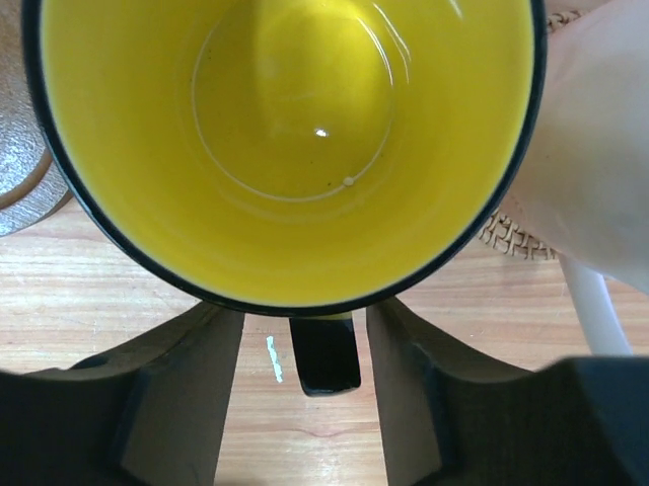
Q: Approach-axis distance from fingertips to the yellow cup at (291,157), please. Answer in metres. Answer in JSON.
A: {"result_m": 0.035}
